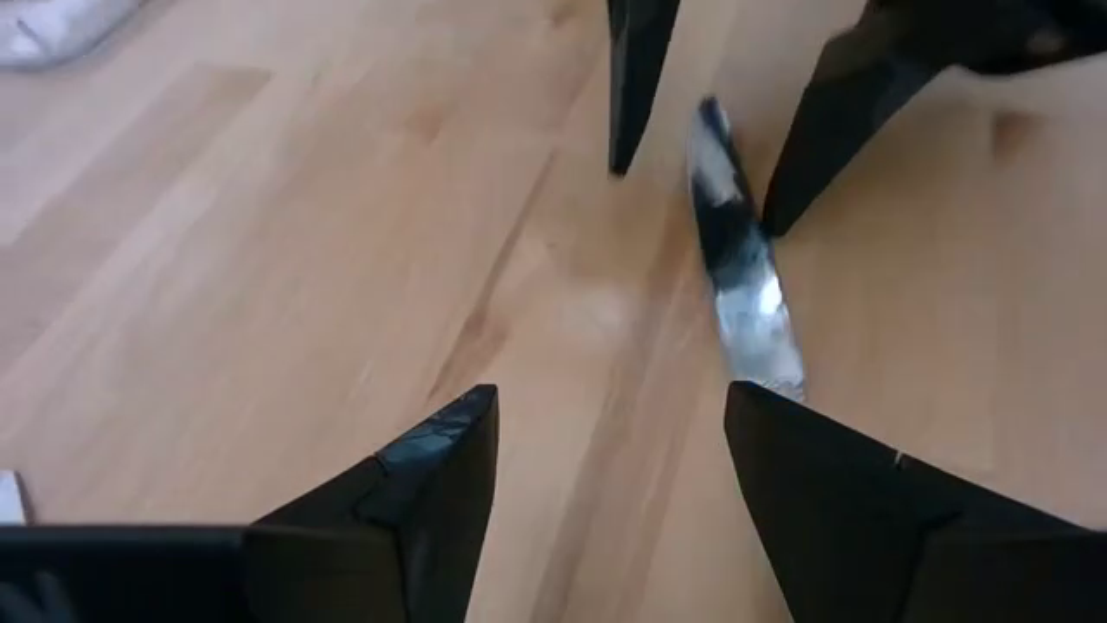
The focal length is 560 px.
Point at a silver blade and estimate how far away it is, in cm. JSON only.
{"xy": [751, 308], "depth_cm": 15.6}
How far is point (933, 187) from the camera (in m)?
0.176
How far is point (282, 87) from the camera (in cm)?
24.3
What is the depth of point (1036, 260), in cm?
15.7
